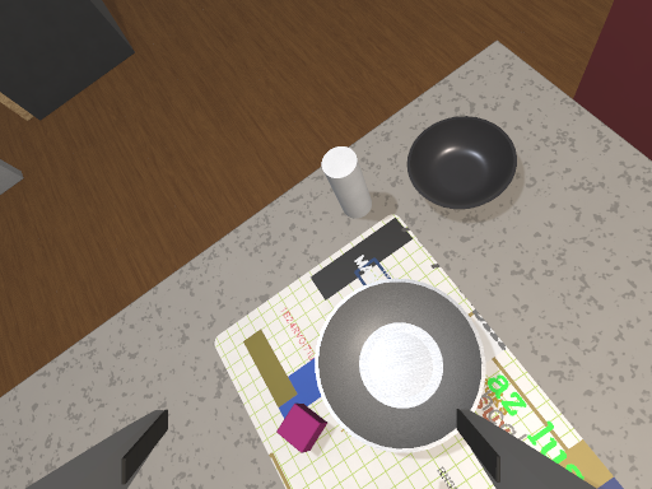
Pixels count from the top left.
### The cube @ [302, 427] is how far from the camera?
36.9cm.

### Could you estimate how far the surface at [531, 13] is from the camera?
142.2cm.

### closer one? the bowl @ [399, 364] / the surface at [170, 255]
The bowl @ [399, 364].

